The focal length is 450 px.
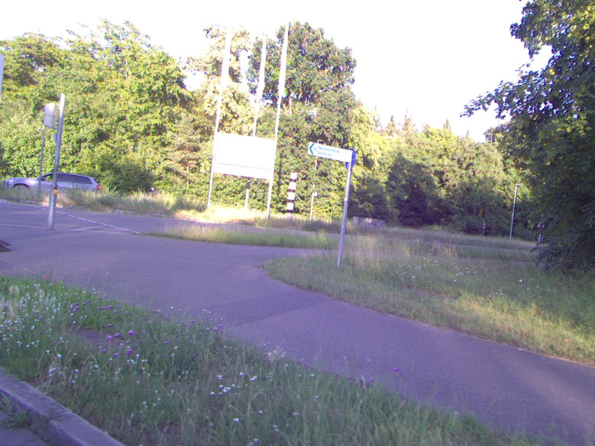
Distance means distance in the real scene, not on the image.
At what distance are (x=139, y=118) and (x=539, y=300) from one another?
49.9 m

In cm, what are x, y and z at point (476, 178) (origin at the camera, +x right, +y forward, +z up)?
(2579, 6227, 618)

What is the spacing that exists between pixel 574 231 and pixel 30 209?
18.6m

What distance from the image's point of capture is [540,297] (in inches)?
329

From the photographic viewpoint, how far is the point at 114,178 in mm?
42793

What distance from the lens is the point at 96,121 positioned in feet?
145

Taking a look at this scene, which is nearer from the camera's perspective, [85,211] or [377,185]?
[85,211]

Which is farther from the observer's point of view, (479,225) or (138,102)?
(479,225)

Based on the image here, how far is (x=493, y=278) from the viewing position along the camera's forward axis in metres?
10.9

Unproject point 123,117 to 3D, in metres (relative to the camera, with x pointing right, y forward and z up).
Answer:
(-20.51, 56.24, 12.12)

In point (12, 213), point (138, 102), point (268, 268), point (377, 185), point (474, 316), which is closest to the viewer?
point (474, 316)

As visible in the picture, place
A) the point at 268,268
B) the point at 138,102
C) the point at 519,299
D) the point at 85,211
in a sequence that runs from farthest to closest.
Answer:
the point at 138,102
the point at 85,211
the point at 268,268
the point at 519,299

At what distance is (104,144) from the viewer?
44.5m

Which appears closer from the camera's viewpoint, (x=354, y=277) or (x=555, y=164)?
(x=354, y=277)

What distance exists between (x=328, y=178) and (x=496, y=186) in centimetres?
3231

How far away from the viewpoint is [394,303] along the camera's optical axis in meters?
6.74

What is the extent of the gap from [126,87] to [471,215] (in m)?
50.0

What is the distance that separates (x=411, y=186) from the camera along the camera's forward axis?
237 ft

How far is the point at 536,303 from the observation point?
7.02 meters

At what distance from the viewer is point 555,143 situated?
9.86m

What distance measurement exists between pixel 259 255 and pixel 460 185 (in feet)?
187

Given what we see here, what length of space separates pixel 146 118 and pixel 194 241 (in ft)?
131

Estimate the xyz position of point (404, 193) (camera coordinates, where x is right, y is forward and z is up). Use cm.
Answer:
(1504, 6135, 394)
